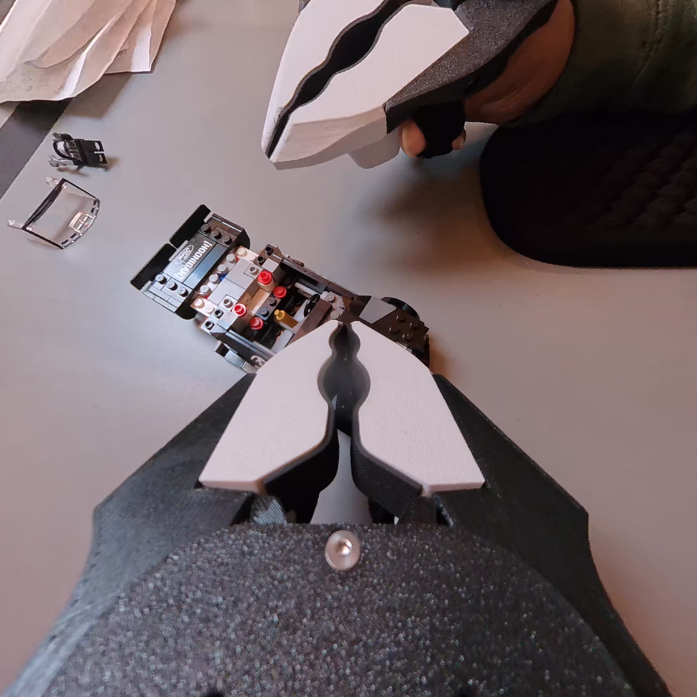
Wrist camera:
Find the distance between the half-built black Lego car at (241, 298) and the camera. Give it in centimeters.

17 cm

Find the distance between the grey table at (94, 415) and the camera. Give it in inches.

7 in

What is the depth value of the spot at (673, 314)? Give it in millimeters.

179 mm

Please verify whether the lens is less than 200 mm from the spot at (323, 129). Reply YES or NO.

YES

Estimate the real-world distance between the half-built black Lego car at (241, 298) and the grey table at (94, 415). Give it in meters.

0.11 m

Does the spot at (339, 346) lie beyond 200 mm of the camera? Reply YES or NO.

NO

